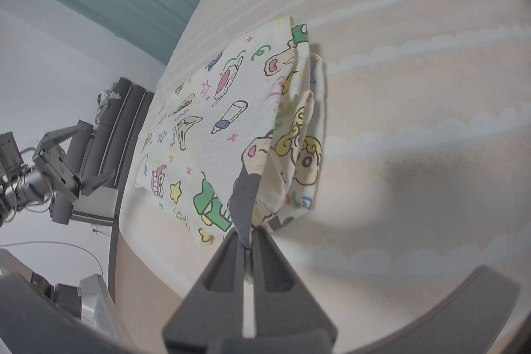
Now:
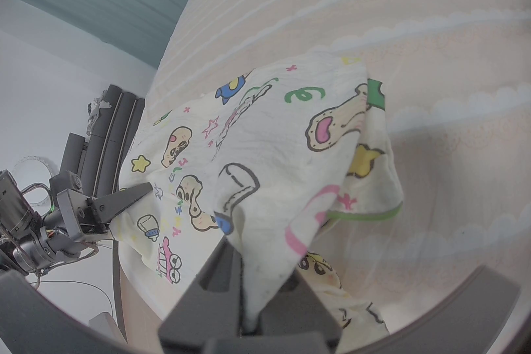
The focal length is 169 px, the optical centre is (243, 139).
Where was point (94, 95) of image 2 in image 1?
[105, 86]
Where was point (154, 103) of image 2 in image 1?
[166, 85]
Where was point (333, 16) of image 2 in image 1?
[309, 7]
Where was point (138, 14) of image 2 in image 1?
[152, 11]
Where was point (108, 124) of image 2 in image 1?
[116, 114]
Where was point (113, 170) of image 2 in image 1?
[118, 156]
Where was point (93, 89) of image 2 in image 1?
[103, 81]
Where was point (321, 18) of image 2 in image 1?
[300, 9]
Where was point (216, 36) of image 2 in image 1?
[223, 27]
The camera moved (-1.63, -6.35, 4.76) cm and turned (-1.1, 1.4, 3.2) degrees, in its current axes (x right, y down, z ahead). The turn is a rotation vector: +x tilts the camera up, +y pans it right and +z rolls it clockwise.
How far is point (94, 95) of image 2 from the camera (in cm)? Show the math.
Same point in image 1: (105, 86)
Lens distortion: too large to triangulate
Estimated depth ≈ 154.5 cm
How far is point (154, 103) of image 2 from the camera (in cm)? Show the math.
Same point in image 1: (166, 85)
Lens distortion: too large to triangulate
Estimated depth ≈ 41.2 cm
